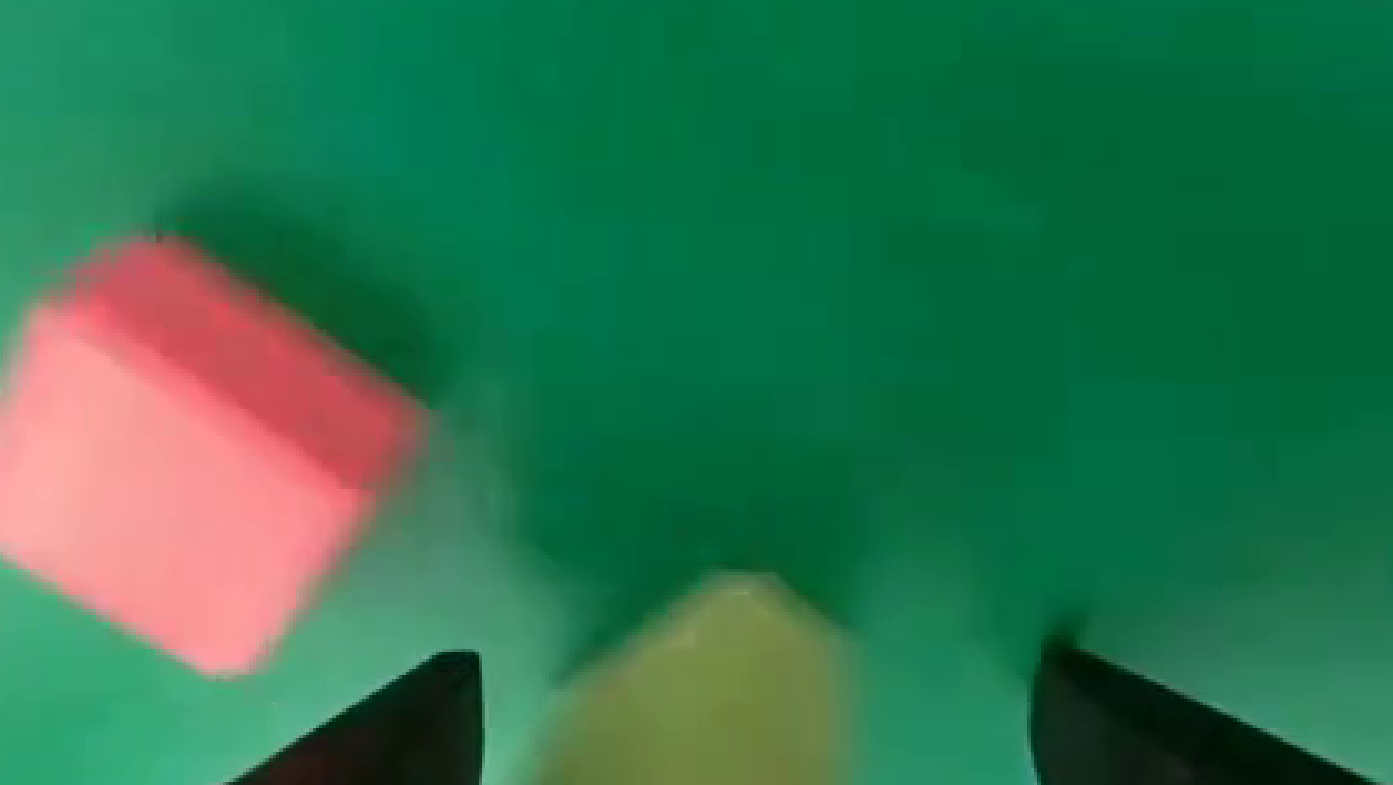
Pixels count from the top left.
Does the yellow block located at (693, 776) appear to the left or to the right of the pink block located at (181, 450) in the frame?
right

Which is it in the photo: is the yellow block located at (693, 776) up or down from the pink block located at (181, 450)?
down

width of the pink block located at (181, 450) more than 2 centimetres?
yes

